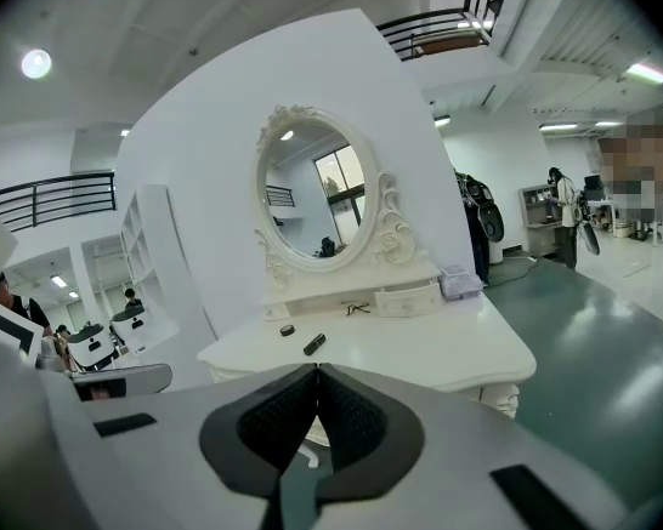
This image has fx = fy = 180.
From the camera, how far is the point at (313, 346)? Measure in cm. 44.6 cm.
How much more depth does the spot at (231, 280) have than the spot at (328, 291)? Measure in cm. 39.6 cm.
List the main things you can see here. A white vanity table, an oval mirror, a small drawer, a few small dark items, a clear purplish container, white shelves, black railings, some people and a dark gripper.
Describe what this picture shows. A wide-angle view past a dark gripper shows a white vanity table with an ornate oval mirror against a white wall, in a large indoor space with people and equipment in the background.
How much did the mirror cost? Can't tell from a photo.
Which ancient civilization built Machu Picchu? The Inca built Machu Picchu in the 15th century.
